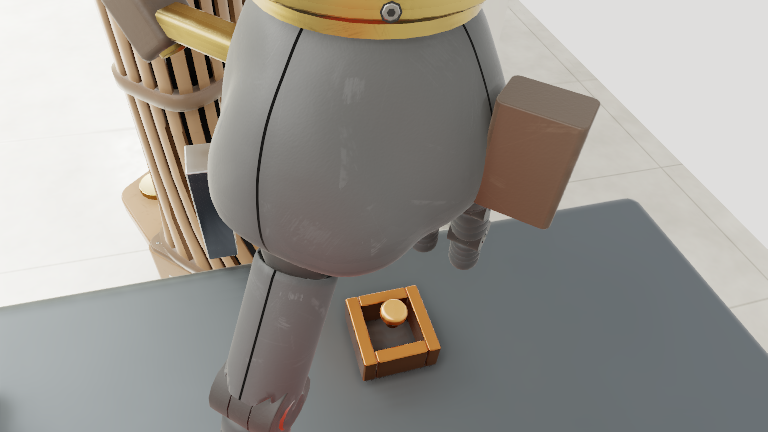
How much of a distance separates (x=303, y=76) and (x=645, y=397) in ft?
1.584

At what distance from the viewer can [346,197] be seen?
0.110 m

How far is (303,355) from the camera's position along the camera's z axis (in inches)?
5.60

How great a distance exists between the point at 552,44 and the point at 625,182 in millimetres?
1002

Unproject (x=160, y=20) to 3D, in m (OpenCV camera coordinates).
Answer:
(-0.069, -0.060, 0.160)

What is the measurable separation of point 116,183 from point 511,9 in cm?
218.0

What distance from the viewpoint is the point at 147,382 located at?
443 mm

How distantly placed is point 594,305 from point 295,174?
49.7cm

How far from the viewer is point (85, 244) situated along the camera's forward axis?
5.016ft

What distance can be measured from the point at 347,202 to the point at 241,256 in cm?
104.2

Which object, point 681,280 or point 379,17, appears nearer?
point 379,17

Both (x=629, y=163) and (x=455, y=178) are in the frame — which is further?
(x=629, y=163)

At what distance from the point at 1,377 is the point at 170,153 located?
2.012 feet

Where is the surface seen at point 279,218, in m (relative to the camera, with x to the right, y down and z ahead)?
(-0.023, 0.001, 0.113)

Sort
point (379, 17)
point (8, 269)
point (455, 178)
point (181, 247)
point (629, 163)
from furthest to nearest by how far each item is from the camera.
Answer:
1. point (629, 163)
2. point (8, 269)
3. point (181, 247)
4. point (455, 178)
5. point (379, 17)

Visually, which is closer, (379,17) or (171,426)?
(379,17)

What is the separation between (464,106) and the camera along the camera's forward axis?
0.372 ft

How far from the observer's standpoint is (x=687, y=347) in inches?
19.97

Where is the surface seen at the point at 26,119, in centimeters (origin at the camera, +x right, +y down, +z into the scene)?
(-130.2, -35.1, 189.4)

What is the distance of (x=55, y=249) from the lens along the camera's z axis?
150.8cm

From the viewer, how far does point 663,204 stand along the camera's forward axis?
1.840m

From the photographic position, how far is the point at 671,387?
477 mm

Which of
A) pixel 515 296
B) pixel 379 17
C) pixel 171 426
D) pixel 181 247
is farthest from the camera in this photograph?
pixel 181 247
